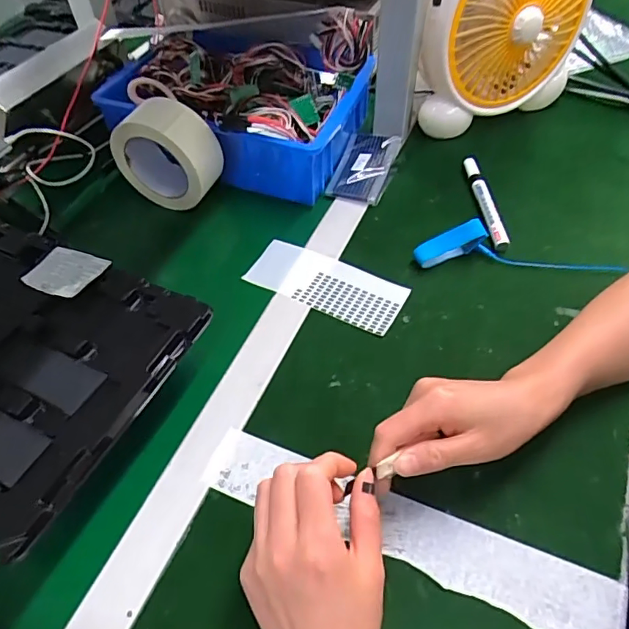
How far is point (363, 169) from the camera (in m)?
0.611
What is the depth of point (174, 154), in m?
0.543
